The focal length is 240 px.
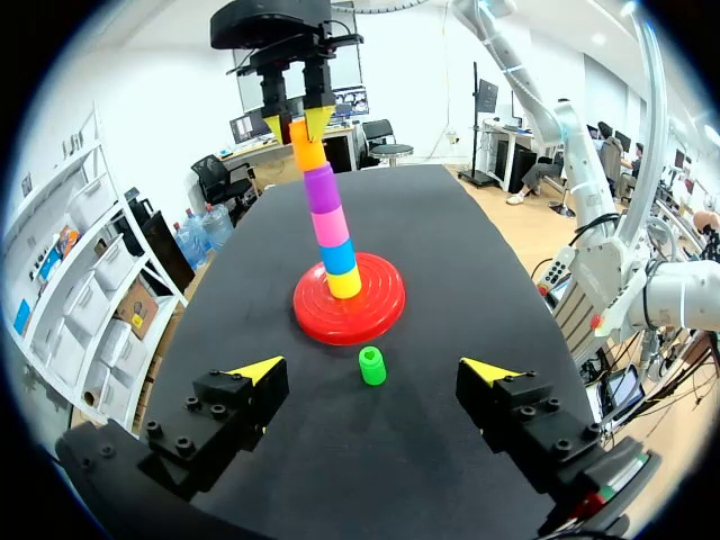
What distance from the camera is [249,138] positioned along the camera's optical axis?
247.4cm

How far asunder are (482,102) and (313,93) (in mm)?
2939

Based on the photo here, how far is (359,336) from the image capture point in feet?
0.99

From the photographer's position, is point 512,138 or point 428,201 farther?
point 512,138

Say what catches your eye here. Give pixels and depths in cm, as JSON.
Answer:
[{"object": "green cylinder", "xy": [369, 365], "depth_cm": 23.0}]

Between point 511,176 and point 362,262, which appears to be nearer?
point 362,262

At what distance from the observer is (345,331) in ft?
0.98

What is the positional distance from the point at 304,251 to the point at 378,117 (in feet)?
9.72

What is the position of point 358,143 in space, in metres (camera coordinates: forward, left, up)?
(2.315, 0.140, 1.441)

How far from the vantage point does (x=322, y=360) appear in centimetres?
29.2

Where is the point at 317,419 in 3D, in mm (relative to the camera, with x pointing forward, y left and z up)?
(234, 62, -167)

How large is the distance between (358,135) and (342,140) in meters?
0.18

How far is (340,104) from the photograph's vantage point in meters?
2.40

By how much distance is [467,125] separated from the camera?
270.5 centimetres

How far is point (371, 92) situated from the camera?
7.897 ft

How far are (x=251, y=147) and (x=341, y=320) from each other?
2639 millimetres

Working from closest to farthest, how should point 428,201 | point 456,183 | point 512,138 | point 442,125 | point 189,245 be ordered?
point 428,201 → point 456,183 → point 189,245 → point 512,138 → point 442,125

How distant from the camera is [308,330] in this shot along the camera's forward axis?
31.6 cm
